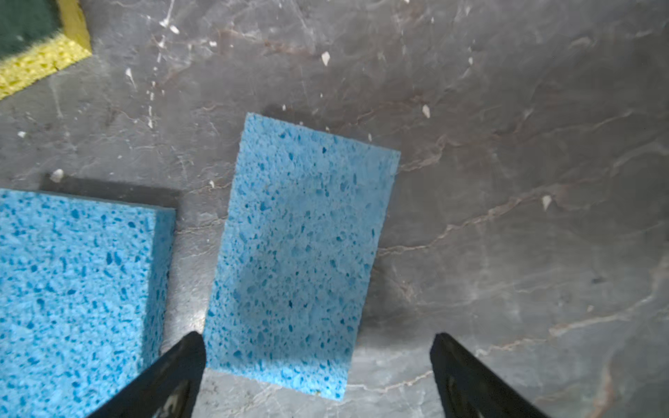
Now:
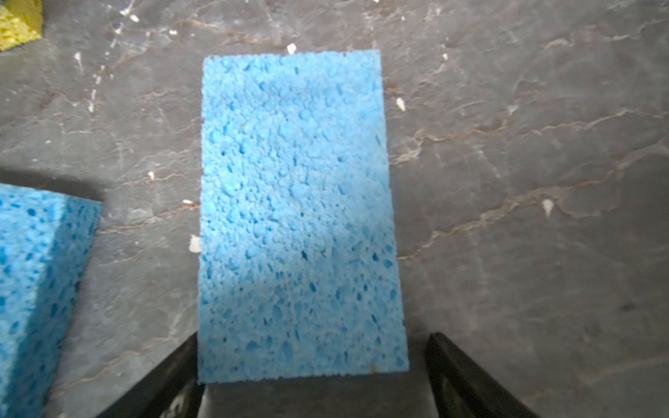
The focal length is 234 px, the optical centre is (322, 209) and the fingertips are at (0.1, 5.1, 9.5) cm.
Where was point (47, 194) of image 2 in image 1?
[140, 210]
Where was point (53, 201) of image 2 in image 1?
[146, 215]
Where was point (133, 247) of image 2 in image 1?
[206, 244]
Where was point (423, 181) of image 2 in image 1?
[442, 182]
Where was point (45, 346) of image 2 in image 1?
[156, 318]
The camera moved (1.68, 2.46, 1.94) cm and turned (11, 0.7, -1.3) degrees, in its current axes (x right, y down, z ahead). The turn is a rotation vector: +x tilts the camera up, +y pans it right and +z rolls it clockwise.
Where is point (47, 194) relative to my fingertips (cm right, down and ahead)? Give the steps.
In image 1: (140, 210)
Lens distortion: small
Without the rotation = (140, 210) rotated by (-11, -0.7, 1.3) degrees = (132, 251)
Shift in x = 132 − 47 = 85 px
Pixels from centre = 132 − 322 = -190 px
Depth = (focal length × move right − pixels from centre × move ahead) / shift = (234 × 1.68 − (-190) × 1.94) / 85 = (393.12 − (-368.6)) / 85 = 761.72 / 85 = 9.0 cm
Right of the camera = (x − centre x) × depth / focal length = (47 − 322) × 9.0 / 234 = -10.6 cm
Down from the camera = (y − centre y) × depth / focal length = (194 − 209) × 9.0 / 234 = -0.6 cm
From the fingertips = (right, down, depth) − fingertips = (-10.6, -0.6, 9.0) − (0.1, 5.1, 9.5) = (-10.7, -5.7, -0.5) cm
Between the fingers? no
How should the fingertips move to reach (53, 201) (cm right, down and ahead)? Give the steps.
In image 1: (146, 215)
Lens distortion: small
Without the rotation = (146, 215) rotated by (-11, -0.7, 1.3) degrees = (137, 257)
Shift in x = 137 − 53 = 84 px
Pixels from centre = 137 − 322 = -185 px
Depth = (focal length × move right − pixels from centre × move ahead) / shift = (234 × 1.68 − (-185) × 1.94) / 84 = (393.12 − (-358.9)) / 84 = 752.02 / 84 = 9.0 cm
Right of the camera = (x − centre x) × depth / focal length = (53 − 322) × 9.0 / 234 = -10.3 cm
Down from the camera = (y − centre y) × depth / focal length = (201 − 209) × 9.0 / 234 = -0.3 cm
From the fingertips = (right, down, depth) − fingertips = (-10.3, -0.3, 9.0) − (0.1, 5.1, 9.5) = (-10.4, -5.4, -0.5) cm
Between the fingers? no
